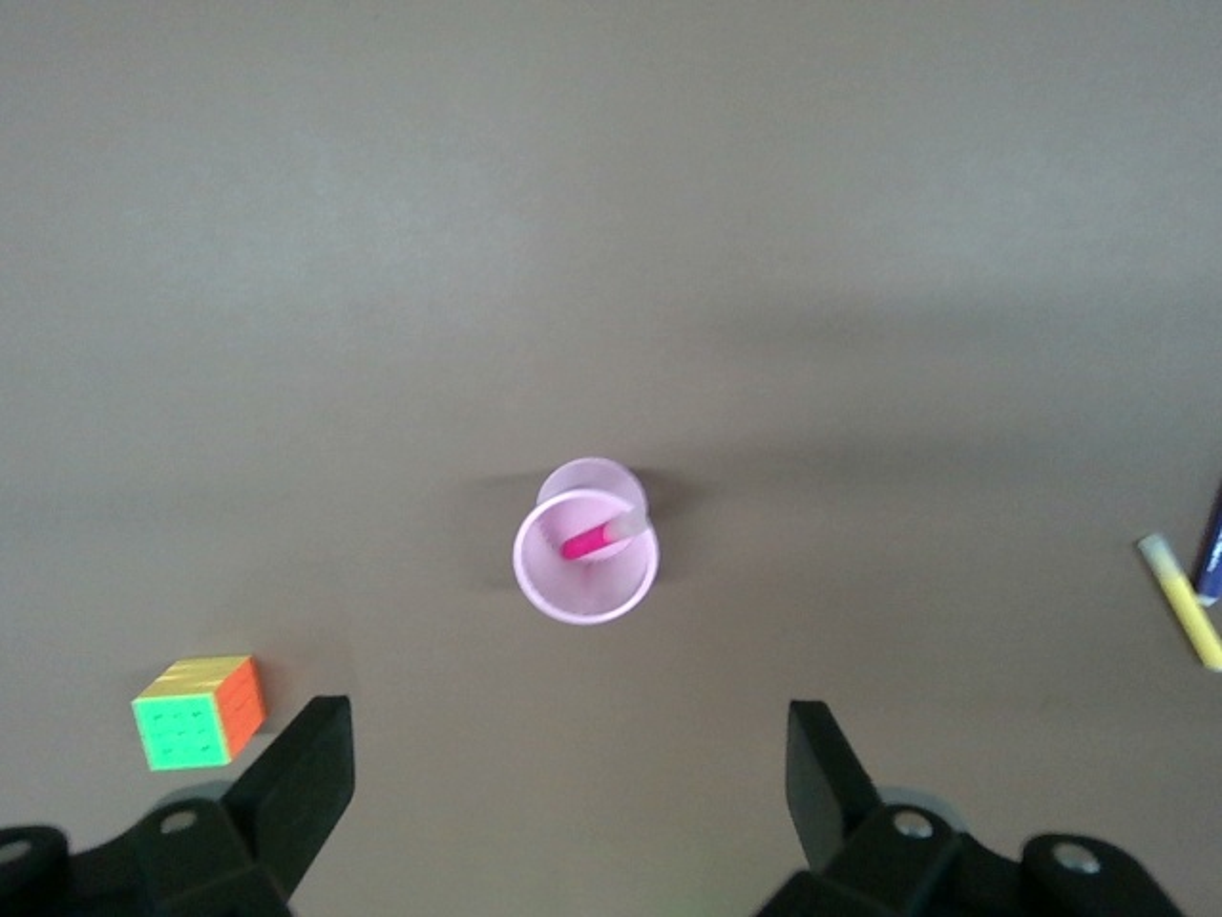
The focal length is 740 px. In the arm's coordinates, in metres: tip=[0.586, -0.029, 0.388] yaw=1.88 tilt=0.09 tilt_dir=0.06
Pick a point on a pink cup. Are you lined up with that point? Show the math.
Pink cup: pixel (600, 587)
Where the gripper would land: (614, 457)
Error right in the image ~ -0.011 m
Error up in the image ~ -0.084 m
Image right, in the arm's axes = (cos(yaw), sin(yaw)) = (cos(1.88), sin(1.88)) = (-0.304, 0.953)
Image up, in the arm's axes = (-sin(yaw), cos(yaw)) = (-0.953, -0.304)
Move = error right * image right + error up * image up = -0.011 * (-0.304, 0.953) + (-0.084) * (-0.953, -0.304) = (0.083, 0.015) m
New position = tip + move = (0.586, -0.029) + (0.083, 0.015) = (0.669, -0.014) m
Distance to move = sqrt(0.083**2 + 0.015**2) = 0.084 m
Lined up (within 0.02 m)? 0.084 >= 0.02, so no
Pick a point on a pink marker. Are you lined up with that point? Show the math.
Pink marker: pixel (625, 526)
Where the gripper would land: (614, 457)
Error right in the image ~ 0.008 m
Error up in the image ~ -0.027 m
Image right, in the arm's axes = (cos(yaw), sin(yaw)) = (cos(1.88), sin(1.88)) = (-0.304, 0.953)
Image up, in the arm's axes = (-sin(yaw), cos(yaw)) = (-0.953, -0.304)
Move = error right * image right + error up * image up = 0.008 * (-0.304, 0.953) + (-0.027) * (-0.953, -0.304) = (0.023, 0.016) m
New position = tip + move = (0.586, -0.029) + (0.023, 0.016) = (0.609, -0.013) m
Distance to move = sqrt(0.023**2 + 0.016**2) = 0.028 m
Lined up (within 0.02 m)? 0.028 >= 0.02, so no
